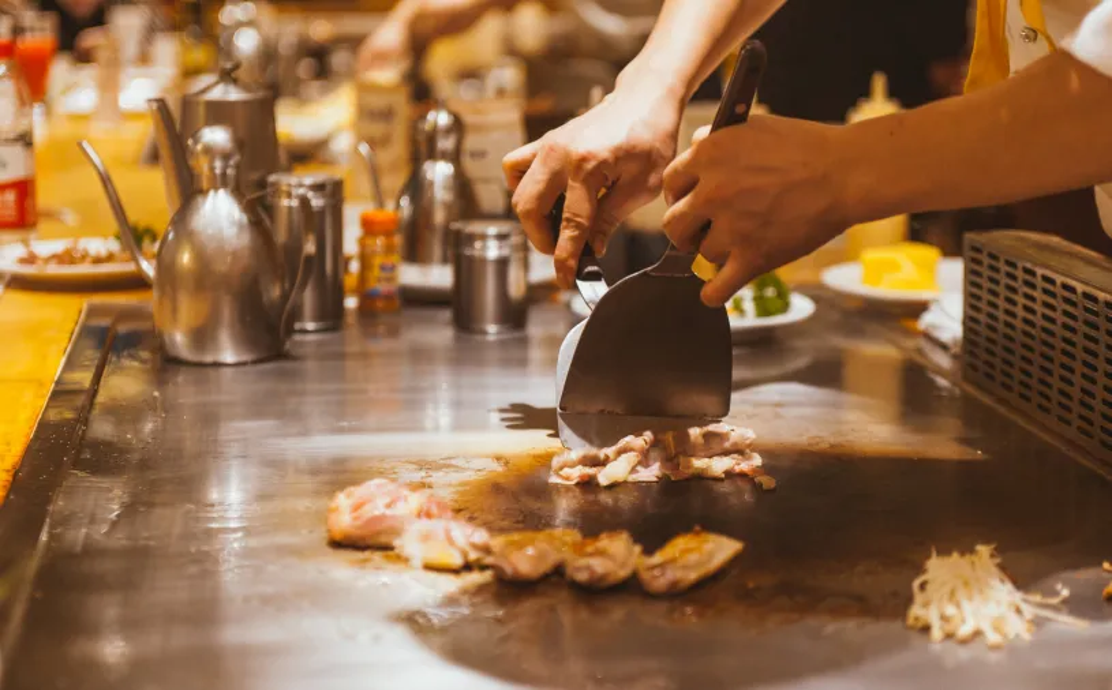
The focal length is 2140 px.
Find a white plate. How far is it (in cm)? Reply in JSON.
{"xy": [740, 323], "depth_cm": 170.4}
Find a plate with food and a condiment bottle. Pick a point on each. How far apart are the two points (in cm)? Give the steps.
Plate with food: pixel (751, 308), depth ≈ 173.7 cm
Condiment bottle: pixel (882, 225), depth ≈ 209.4 cm
Offset in the image plane ≈ 18.3 cm
Depth offset = 209.4 − 173.7 = 35.7 cm
Total distance = √(offset in the image plane² + depth offset²) = √(18.3² + 35.7²) = 40.1 cm
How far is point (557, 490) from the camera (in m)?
1.357
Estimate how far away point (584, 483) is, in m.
1.367
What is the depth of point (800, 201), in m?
1.315
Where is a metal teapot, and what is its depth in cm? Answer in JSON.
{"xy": [218, 265], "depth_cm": 160.4}
